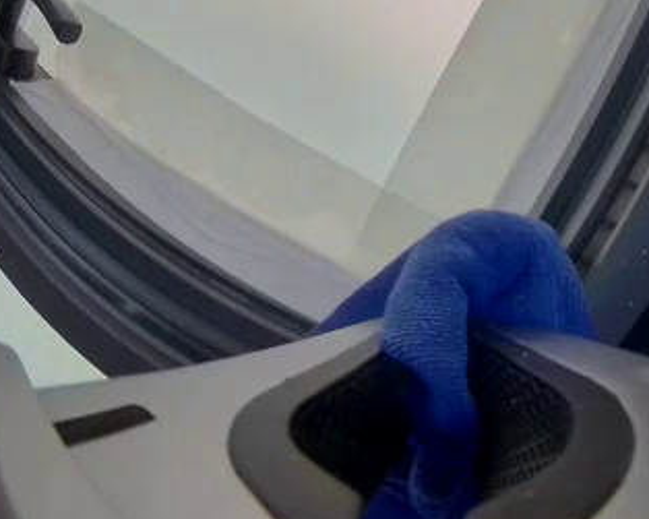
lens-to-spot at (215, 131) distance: 16.8 centimeters
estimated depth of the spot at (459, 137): 13.1 centimeters
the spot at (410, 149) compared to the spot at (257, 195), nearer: the spot at (410, 149)
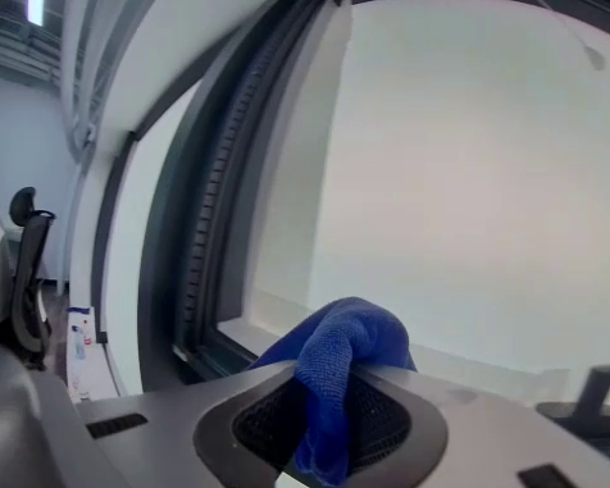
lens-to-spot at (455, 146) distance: 15.7 centimeters
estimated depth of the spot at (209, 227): 21.4 centimeters
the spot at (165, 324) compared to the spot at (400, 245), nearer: the spot at (400, 245)
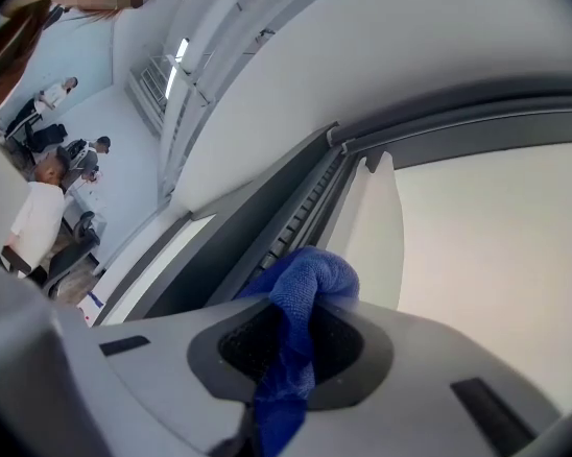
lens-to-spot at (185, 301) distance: 10.6 centimeters
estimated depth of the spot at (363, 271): 14.7 centimeters
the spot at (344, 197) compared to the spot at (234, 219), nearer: the spot at (234, 219)
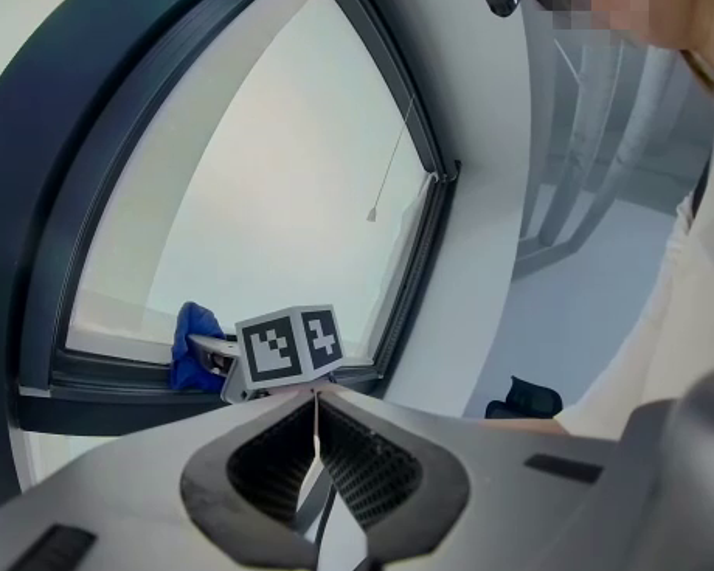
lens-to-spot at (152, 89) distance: 11.5 centimeters
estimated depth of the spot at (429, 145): 66.5 centimeters
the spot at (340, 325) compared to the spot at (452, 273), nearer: the spot at (340, 325)
